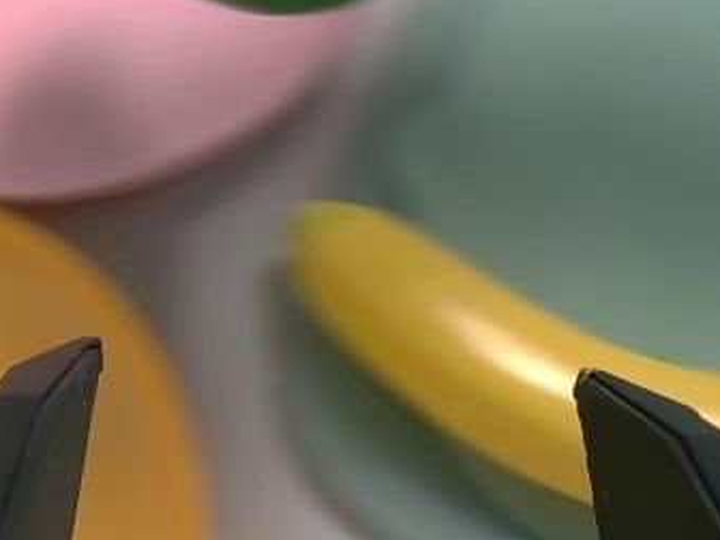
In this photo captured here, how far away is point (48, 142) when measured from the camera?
24.5 centimetres

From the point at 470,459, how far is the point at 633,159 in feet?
0.32

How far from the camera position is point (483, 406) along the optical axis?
7.42 inches

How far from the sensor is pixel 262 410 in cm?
21.8

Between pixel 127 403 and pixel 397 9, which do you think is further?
pixel 397 9

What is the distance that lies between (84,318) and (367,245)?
0.251 feet

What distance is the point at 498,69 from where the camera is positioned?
26.1cm

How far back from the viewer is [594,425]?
0.12m

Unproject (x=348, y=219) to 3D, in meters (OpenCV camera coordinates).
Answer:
(-0.003, -0.012, 0.205)

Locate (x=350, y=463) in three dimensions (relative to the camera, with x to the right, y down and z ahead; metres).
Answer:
(-0.003, 0.049, 0.212)

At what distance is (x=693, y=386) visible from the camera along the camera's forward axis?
18.4cm

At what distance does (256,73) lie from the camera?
0.837 feet

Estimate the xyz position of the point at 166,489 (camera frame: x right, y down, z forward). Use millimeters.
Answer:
(-46, 52, 196)

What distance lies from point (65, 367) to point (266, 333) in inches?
4.77

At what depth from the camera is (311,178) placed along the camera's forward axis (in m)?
0.25

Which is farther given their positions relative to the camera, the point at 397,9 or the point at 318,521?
the point at 397,9

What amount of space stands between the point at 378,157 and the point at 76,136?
89 mm

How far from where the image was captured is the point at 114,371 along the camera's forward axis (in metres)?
0.21

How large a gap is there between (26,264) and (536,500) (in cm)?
14.4

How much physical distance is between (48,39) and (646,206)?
186 mm
